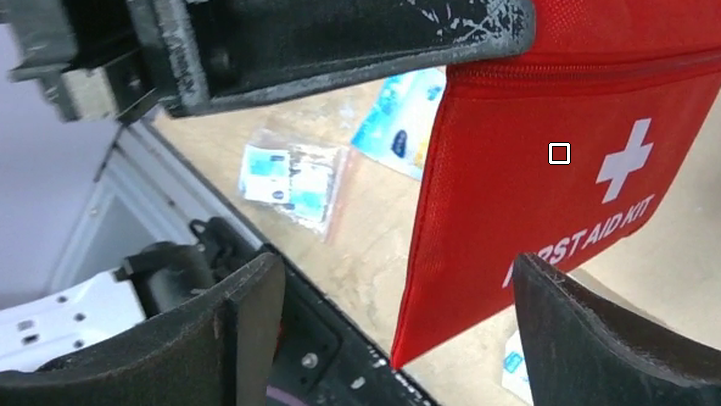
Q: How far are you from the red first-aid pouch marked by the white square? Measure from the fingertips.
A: 6.6 cm
